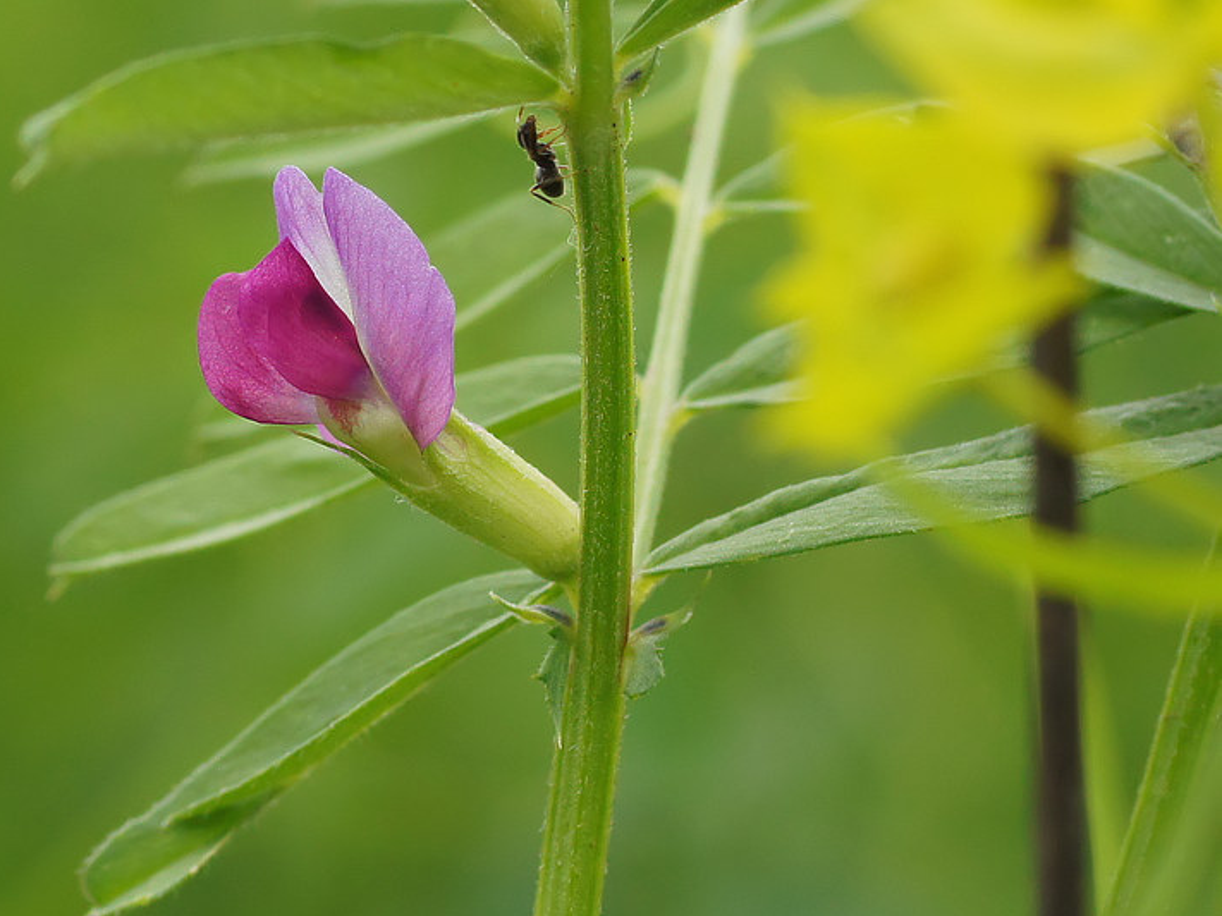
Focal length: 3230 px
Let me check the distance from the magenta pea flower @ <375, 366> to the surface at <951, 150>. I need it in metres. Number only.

0.059

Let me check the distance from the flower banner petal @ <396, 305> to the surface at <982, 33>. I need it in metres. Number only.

0.056

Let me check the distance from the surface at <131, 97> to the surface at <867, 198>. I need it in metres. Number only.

0.040

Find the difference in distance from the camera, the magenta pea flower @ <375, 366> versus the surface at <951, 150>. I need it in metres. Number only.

0.056

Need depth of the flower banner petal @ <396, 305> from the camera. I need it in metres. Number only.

0.143

